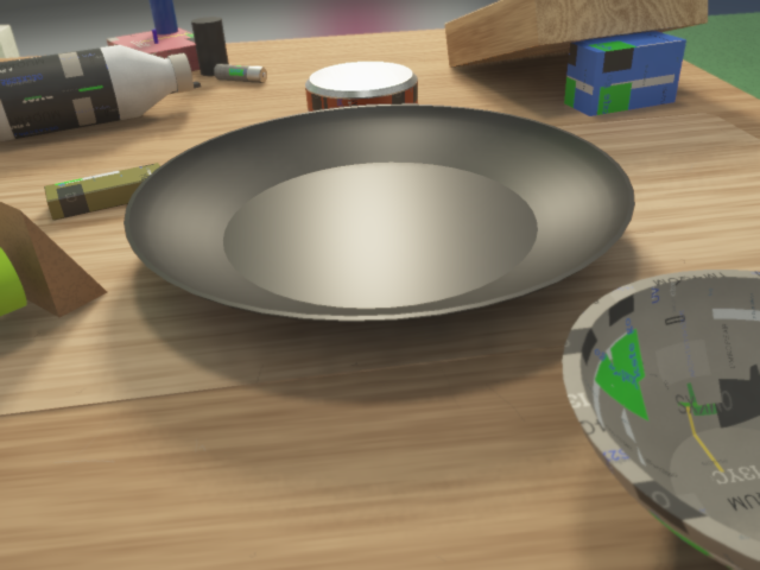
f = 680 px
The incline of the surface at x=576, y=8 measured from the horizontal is 72°.
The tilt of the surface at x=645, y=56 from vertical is 0°.
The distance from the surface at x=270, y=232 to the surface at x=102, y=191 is 11.7 centimeters.
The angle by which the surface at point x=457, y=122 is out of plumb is 56°.
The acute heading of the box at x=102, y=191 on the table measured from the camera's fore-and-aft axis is 65°.
